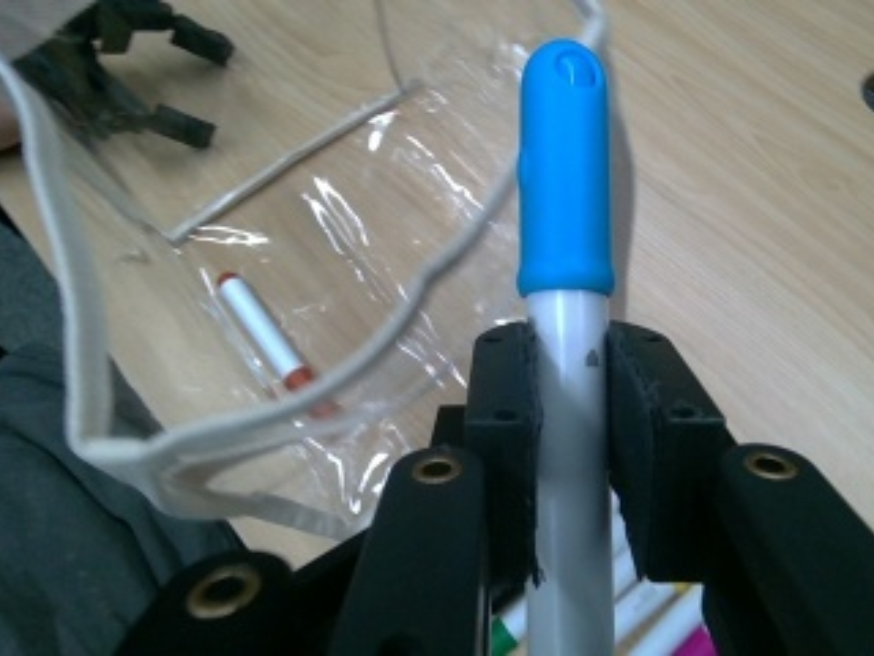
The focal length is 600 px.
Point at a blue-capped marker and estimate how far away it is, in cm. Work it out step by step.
Position in the image: (564, 179)
Edges: (520, 169), (607, 169)
Size in the image = 607 - 520 = 87 px
Physical size ≈ 1.7 cm
Depth = focal length · physical size / size in the image = 600 · 1.7 / 87 = 11.7 cm
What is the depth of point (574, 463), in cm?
9.5
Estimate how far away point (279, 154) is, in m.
0.425
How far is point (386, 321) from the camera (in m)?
0.371
